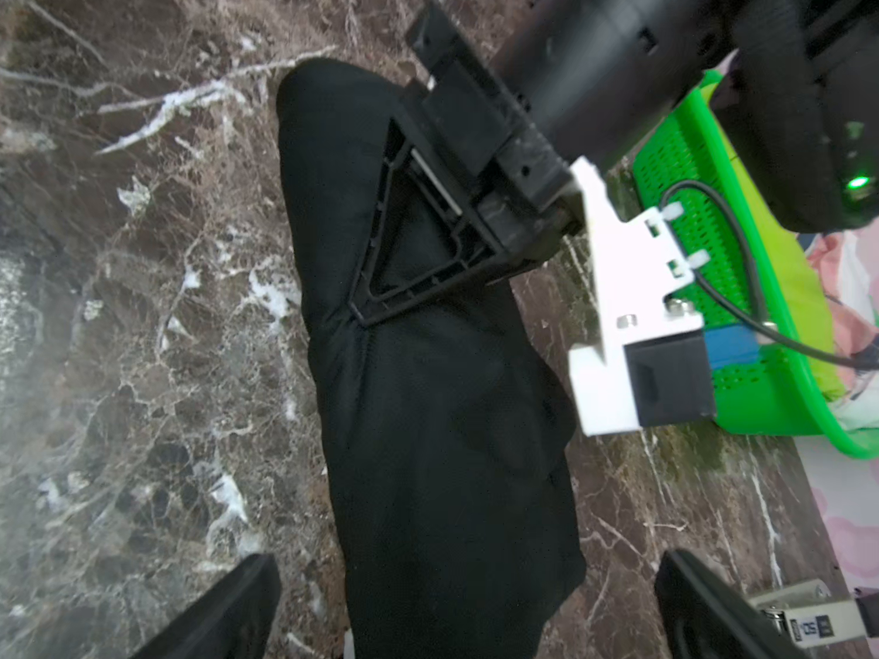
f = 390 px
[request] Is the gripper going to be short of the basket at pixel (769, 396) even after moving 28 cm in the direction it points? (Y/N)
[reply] N.
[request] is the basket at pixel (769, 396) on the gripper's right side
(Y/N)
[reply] Y.
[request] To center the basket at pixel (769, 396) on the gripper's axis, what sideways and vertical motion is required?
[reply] 24.8 cm to the right, 8.6 cm down.
